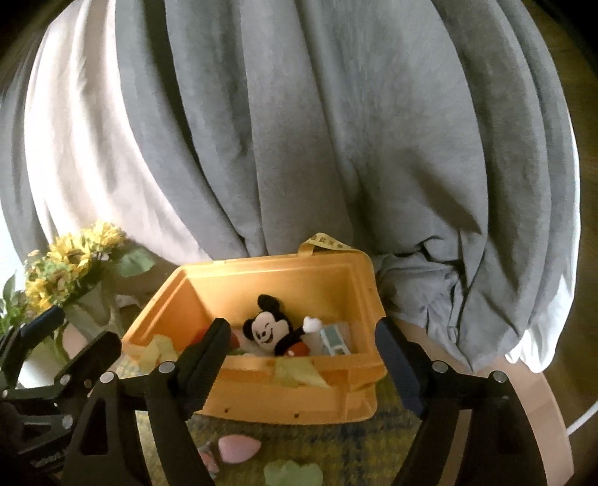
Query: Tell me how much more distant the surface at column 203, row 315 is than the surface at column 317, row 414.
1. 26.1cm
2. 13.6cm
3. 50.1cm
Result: 2
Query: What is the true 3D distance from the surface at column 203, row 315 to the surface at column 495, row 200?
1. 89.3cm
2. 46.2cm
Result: 2
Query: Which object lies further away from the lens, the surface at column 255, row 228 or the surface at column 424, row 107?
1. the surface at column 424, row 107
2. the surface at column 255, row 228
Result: 2
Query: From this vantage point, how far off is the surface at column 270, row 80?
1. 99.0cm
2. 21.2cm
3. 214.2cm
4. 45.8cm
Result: 2
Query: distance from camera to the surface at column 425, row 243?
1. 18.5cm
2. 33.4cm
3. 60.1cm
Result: 2
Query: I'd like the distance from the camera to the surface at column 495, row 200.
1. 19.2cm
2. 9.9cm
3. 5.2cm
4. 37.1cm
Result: 1
